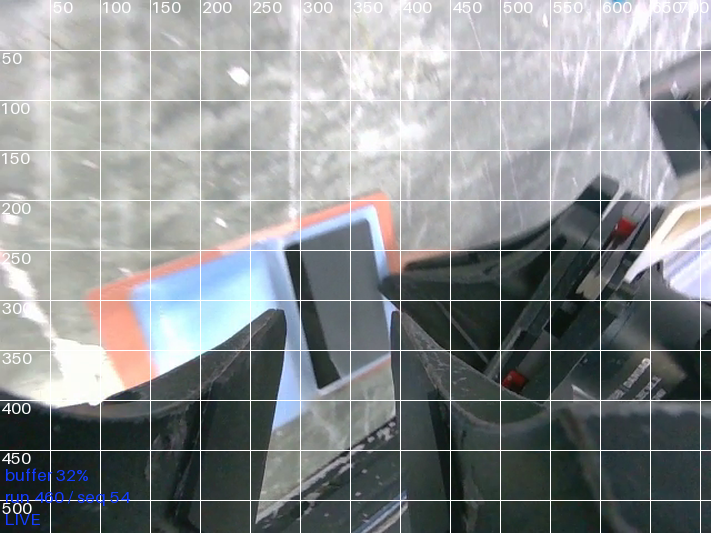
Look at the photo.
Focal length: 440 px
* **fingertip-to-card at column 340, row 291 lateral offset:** 1.0cm left
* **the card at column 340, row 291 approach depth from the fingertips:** 7.0cm
